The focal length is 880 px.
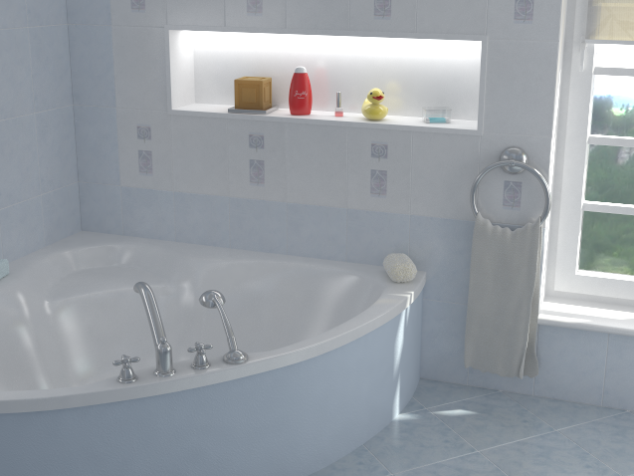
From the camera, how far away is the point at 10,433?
2.42m

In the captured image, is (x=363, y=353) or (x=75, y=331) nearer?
(x=363, y=353)

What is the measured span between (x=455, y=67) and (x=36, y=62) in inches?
64.4

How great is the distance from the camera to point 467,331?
3.32 metres

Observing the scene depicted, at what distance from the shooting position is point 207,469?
2631 millimetres

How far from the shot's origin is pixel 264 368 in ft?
8.61

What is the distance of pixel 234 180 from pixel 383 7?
93cm

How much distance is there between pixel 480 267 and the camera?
3.23 m

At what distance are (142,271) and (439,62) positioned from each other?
57.6 inches

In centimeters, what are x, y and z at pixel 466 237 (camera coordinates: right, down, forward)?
(56, 0, 329)

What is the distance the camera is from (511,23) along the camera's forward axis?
9.91 ft

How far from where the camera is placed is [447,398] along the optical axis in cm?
335

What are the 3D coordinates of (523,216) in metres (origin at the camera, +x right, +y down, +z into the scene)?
(0.75, -0.08, 3.19)

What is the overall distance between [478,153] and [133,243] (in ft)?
4.90

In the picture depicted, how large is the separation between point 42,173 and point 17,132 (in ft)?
0.75

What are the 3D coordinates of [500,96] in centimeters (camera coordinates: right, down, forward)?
(65, -50, 310)

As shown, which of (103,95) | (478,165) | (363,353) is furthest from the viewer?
(103,95)

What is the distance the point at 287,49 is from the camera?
3538mm

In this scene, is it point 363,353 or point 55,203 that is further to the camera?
point 55,203

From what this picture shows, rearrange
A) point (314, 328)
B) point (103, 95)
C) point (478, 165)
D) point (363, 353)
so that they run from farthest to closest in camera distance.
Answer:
point (103, 95) → point (314, 328) → point (478, 165) → point (363, 353)

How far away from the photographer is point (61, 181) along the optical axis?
3721 millimetres

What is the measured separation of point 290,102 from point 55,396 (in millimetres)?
1535

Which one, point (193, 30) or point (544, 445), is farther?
point (193, 30)
